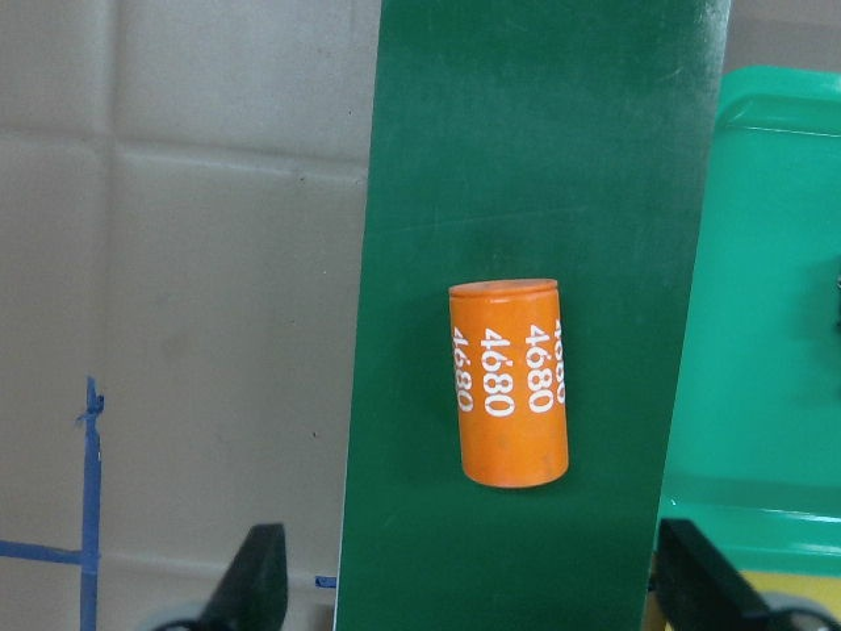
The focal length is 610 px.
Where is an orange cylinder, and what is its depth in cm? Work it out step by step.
Location: (506, 321)
Edges: (456, 387), (563, 380)
Apparent size = √((563 − 456)² + (387 − 380)²) = 107 px
Physical size ≈ 4.6 cm
Depth = focal length × physical size / apparent size = 610 × 4.6 / 107 = 26.2 cm
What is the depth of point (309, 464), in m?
0.358
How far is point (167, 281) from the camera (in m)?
0.346
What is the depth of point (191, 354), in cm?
35.1
